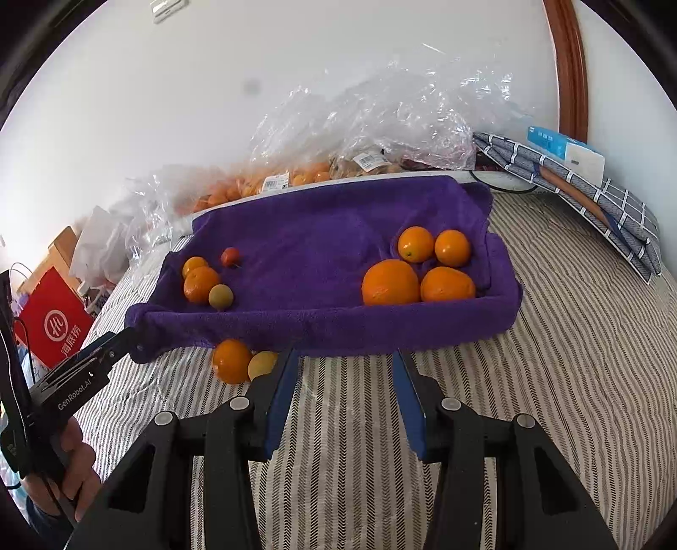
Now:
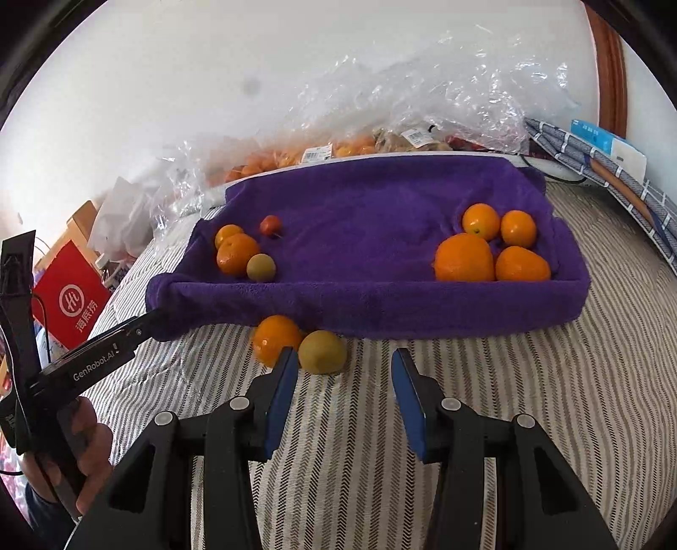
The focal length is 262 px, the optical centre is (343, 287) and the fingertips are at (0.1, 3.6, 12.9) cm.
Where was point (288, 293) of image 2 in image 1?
[239, 321]
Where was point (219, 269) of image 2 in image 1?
[186, 299]
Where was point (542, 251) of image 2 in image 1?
[474, 268]
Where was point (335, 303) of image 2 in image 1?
[278, 328]
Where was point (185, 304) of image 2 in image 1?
[158, 331]
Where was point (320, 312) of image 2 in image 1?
[269, 335]
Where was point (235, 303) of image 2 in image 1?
[199, 330]
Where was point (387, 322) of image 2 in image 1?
[323, 342]
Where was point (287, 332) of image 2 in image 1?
[239, 353]
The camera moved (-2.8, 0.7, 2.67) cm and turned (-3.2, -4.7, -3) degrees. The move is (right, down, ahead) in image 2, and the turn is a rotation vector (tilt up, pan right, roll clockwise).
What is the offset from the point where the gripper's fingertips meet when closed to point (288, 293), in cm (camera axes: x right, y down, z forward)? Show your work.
Same point in image 1: (239, 321)
Lens distortion: too large to triangulate
Depth by eye ~ 15.7 cm
Right of the camera = (x - centre x) * depth / focal length = (288 - 343) * 15.7 / 262 = -3.3 cm
Down from the camera = (y - centre y) * depth / focal length = (293 - 287) * 15.7 / 262 = 0.4 cm
Offset = (right, down, depth) - fingertips = (-3.3, 0.4, 15.7) - (0.1, 3.6, 12.9) = (-3.4, -3.2, 2.8) cm
Between the fingers? no
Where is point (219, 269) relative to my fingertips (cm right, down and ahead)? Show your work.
Same point in image 1: (186, 299)
Lens distortion: too large to triangulate
Depth by eye ~ 24.1 cm
Right of the camera ~ -12.4 cm
Down from the camera ~ -1.8 cm
Offset = (right, down, depth) - fingertips = (-12.4, -1.8, 24.1) - (0.1, 3.6, 12.9) = (-12.5, -5.4, 11.2) cm
Between the fingers? no
